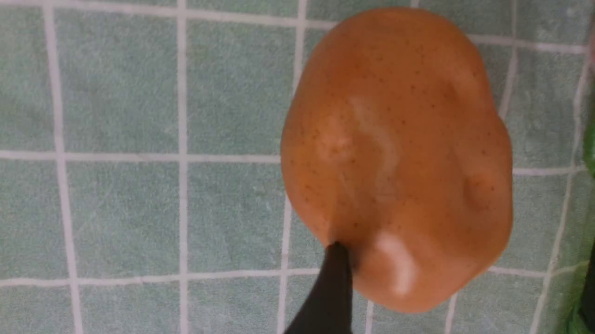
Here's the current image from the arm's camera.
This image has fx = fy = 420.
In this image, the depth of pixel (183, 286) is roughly 0.168 m.
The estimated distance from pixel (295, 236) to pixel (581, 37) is 0.139 m.
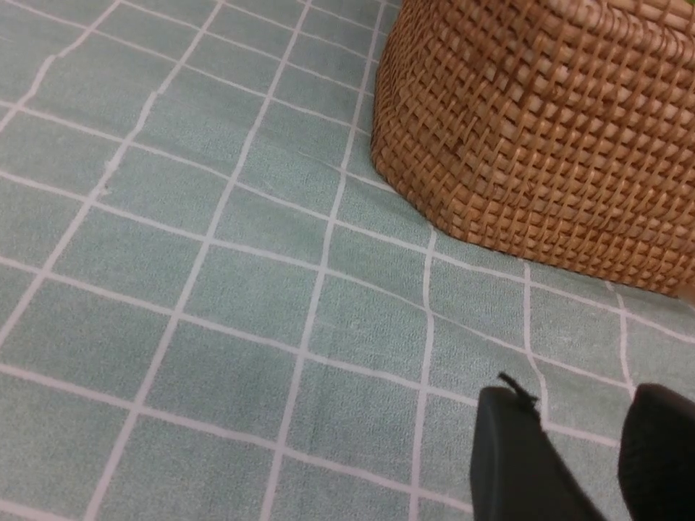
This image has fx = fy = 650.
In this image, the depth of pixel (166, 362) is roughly 0.215 m.
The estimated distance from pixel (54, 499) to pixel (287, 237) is 0.136 m.
